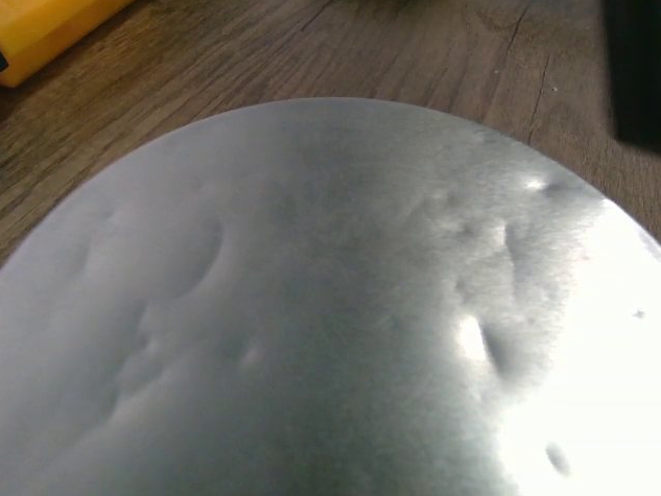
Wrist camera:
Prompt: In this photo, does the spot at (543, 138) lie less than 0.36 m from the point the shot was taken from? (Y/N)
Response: Y

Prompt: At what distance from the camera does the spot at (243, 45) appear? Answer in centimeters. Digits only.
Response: 20.5

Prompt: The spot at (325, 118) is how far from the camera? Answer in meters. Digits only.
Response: 0.064

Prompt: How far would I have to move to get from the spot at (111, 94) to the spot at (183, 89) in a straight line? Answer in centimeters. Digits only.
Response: 3.1

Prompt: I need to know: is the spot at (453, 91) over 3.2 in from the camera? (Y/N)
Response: Y

